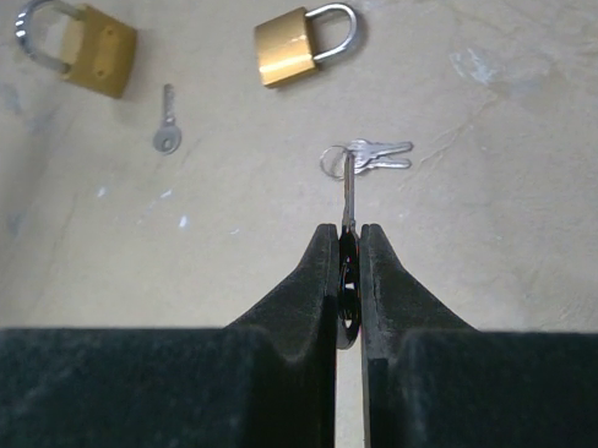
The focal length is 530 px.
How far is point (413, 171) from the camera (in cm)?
25.6
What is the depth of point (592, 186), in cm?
22.3
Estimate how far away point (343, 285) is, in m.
0.104
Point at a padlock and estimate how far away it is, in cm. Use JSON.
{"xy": [92, 63], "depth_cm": 31.8}
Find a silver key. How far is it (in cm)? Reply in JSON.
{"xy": [168, 135], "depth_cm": 32.2}
